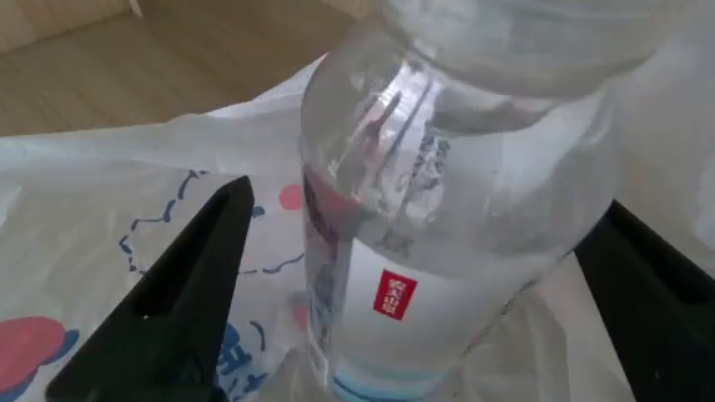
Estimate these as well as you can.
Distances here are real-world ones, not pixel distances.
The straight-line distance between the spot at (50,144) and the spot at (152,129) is 5.1 cm.
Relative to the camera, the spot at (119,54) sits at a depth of 28.6 cm.
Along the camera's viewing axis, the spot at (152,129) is 24.0 cm out.
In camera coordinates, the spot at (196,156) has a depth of 22.8 cm.
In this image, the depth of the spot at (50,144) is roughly 22.3 cm.
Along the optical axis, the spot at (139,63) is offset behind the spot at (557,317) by 9.0 cm.
